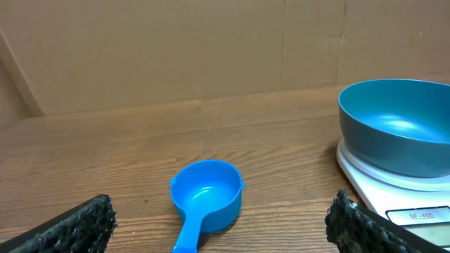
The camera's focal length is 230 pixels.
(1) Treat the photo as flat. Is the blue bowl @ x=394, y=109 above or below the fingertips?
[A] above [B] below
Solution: A
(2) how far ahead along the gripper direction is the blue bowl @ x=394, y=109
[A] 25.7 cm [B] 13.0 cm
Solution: A
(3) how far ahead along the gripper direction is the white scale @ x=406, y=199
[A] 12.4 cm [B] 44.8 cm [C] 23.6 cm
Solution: A
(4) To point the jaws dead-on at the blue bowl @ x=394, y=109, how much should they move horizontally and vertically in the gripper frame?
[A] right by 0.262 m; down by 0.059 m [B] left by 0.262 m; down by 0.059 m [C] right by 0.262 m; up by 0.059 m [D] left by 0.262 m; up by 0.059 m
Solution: A
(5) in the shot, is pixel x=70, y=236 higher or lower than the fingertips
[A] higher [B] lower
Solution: B
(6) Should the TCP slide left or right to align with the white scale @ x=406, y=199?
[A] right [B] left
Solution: A
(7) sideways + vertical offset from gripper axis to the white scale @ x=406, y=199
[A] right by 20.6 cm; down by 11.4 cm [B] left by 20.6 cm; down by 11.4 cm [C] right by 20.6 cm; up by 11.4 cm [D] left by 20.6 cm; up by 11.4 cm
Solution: A
